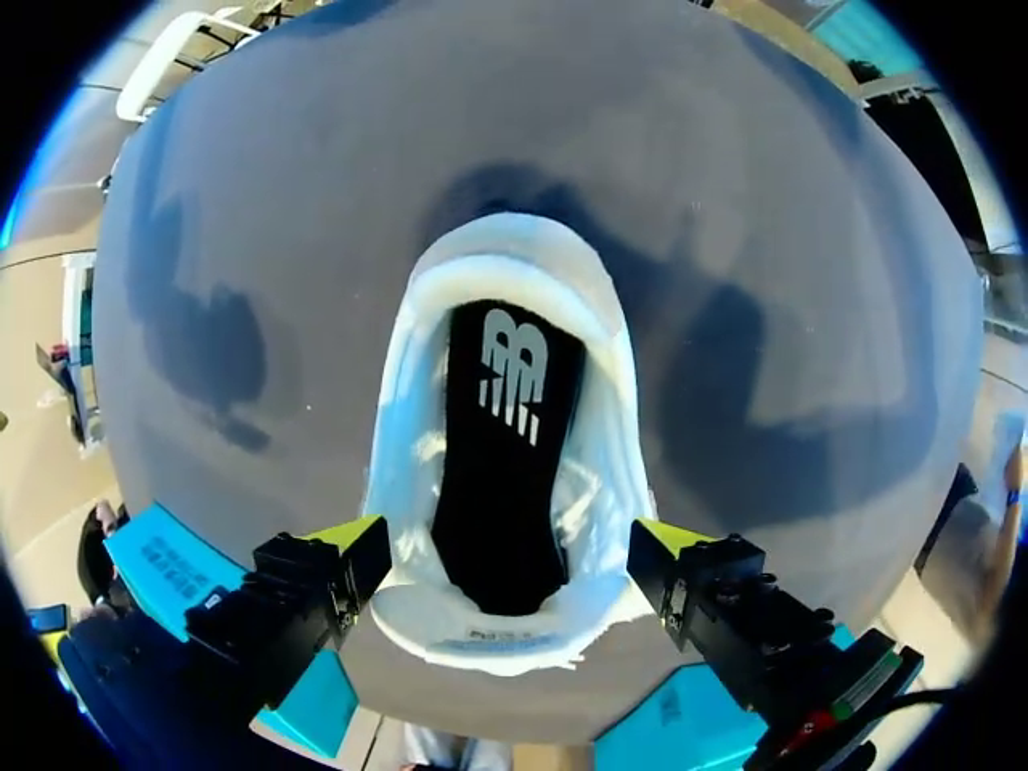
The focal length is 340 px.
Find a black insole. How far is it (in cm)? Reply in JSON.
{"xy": [500, 481], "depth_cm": 15.2}
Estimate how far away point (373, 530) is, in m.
0.09
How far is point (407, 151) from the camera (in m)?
0.16
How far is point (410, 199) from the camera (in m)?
0.17
